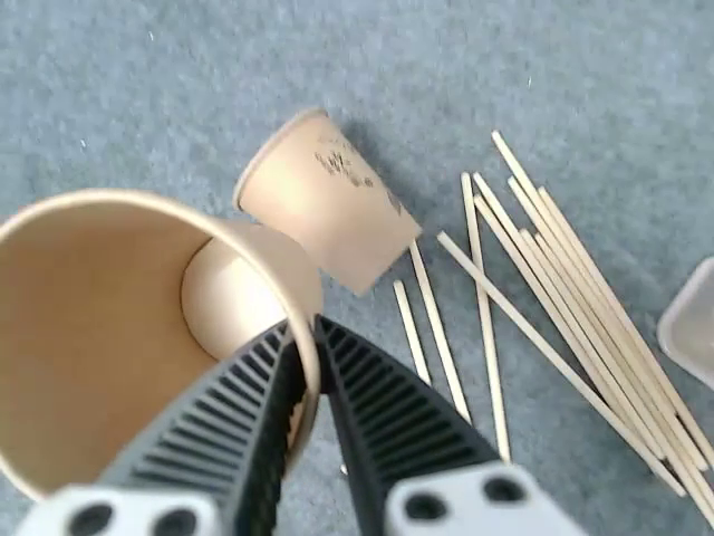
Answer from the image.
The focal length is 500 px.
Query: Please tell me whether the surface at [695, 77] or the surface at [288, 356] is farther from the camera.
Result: The surface at [695, 77]
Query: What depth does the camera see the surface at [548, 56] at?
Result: 328 millimetres
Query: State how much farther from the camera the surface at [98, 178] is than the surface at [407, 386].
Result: 222 millimetres
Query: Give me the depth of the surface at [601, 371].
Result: 290 millimetres
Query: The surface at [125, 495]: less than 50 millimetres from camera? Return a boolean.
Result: False
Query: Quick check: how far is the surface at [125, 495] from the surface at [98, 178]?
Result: 299 millimetres
